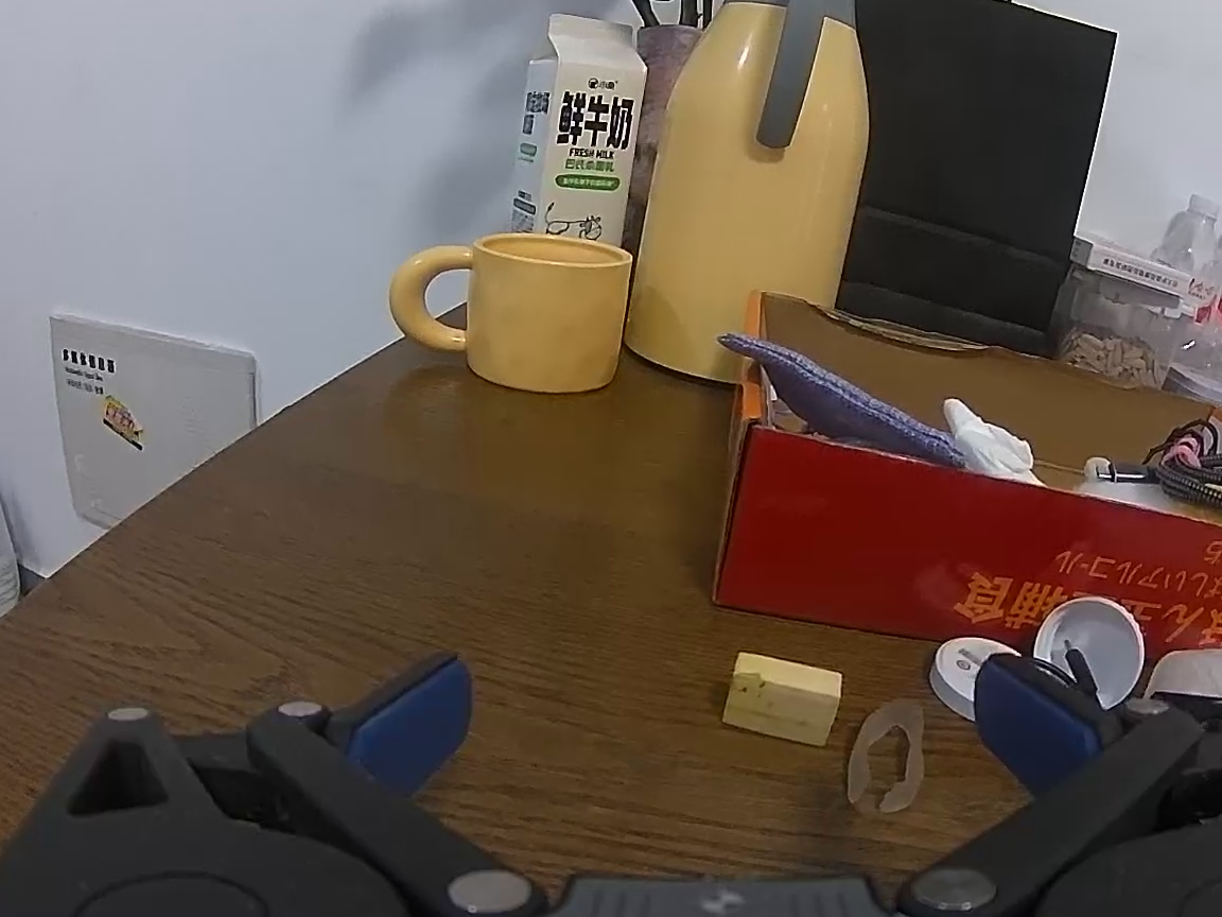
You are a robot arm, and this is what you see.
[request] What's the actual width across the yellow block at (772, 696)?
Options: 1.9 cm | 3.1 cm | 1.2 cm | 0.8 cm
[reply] 3.1 cm
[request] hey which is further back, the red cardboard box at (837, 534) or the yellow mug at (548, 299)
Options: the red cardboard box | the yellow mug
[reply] the yellow mug
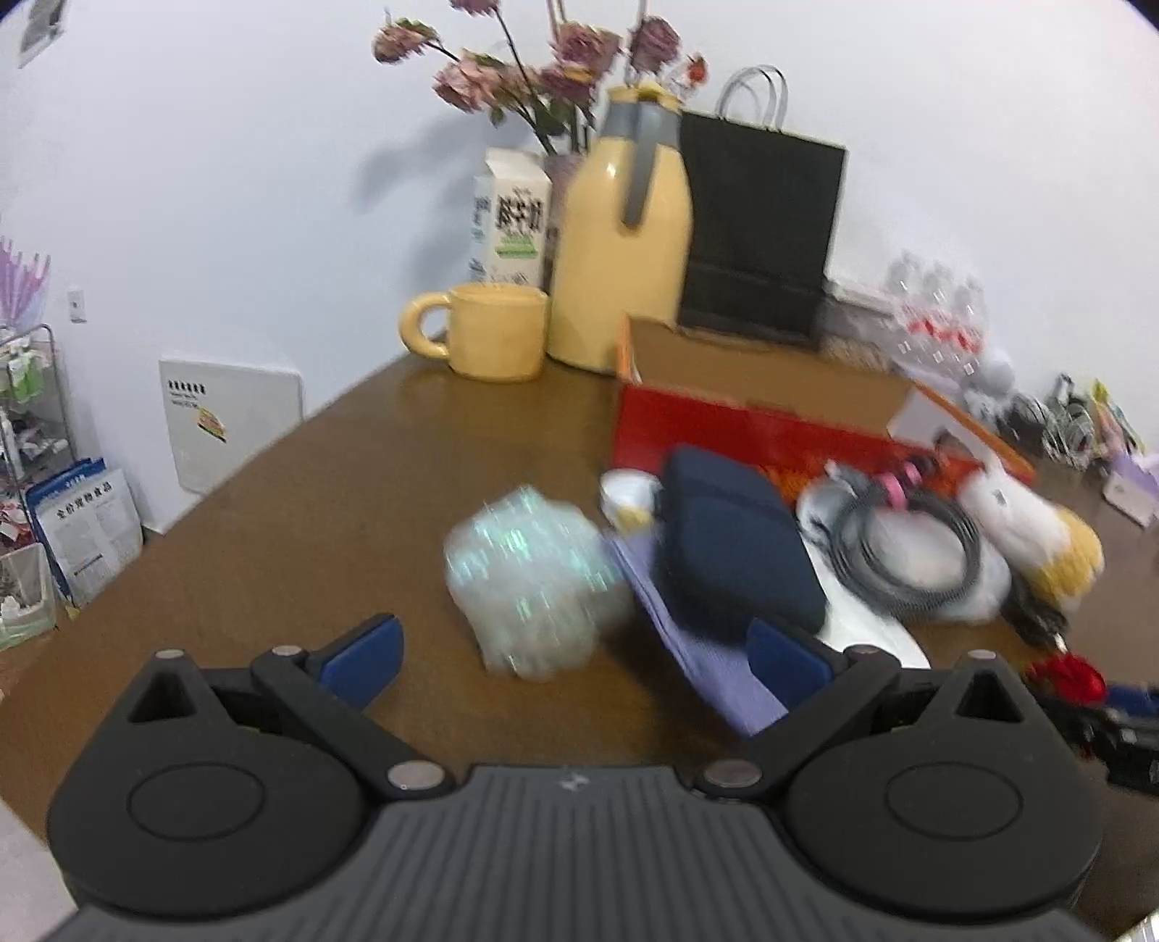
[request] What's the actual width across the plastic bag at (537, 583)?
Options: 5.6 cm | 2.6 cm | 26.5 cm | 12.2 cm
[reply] 5.6 cm
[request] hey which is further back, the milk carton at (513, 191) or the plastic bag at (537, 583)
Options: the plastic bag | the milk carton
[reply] the milk carton
